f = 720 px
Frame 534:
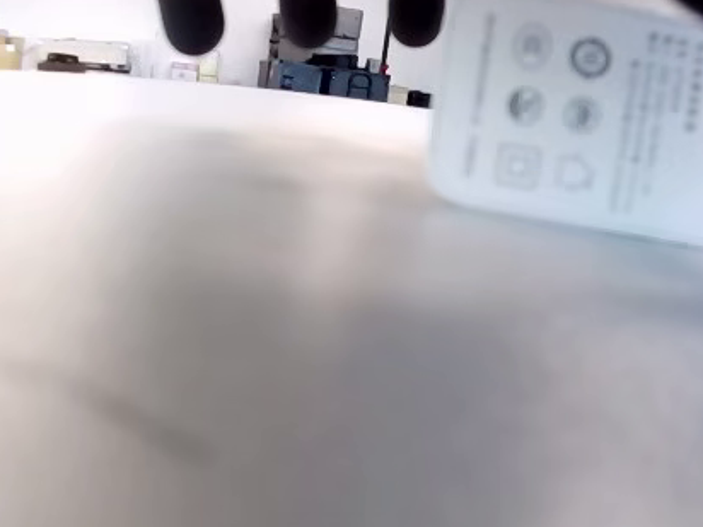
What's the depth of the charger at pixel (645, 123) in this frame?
8.3 centimeters.
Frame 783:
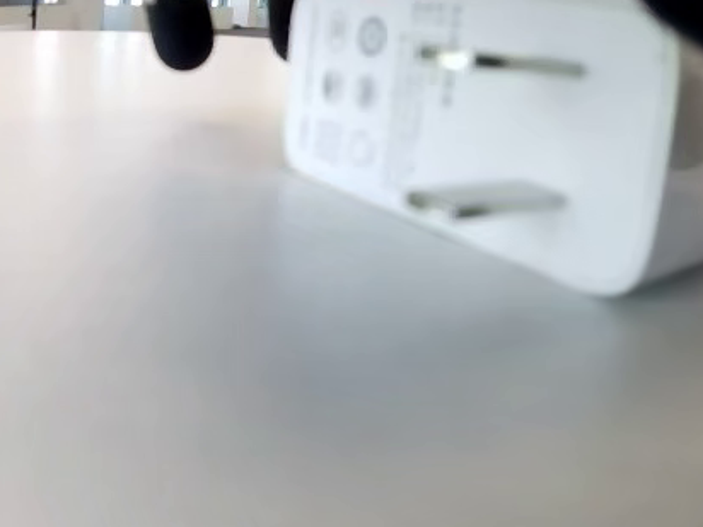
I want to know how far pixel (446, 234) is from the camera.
8.2 centimeters.
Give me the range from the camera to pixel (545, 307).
6.5 centimeters.
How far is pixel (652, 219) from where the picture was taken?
5.9 centimeters.
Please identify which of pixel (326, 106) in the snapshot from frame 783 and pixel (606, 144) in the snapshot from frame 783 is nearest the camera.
Pixel (606, 144) in the snapshot from frame 783.
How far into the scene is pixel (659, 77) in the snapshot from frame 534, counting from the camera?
8.1 centimeters.
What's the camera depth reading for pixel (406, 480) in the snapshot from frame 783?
4.1 centimeters.
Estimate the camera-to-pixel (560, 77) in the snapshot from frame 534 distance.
8.6 centimeters.
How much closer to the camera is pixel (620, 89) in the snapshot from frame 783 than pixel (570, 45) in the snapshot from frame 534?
2.7 centimeters.
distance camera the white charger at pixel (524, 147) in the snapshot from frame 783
6.8 centimeters.
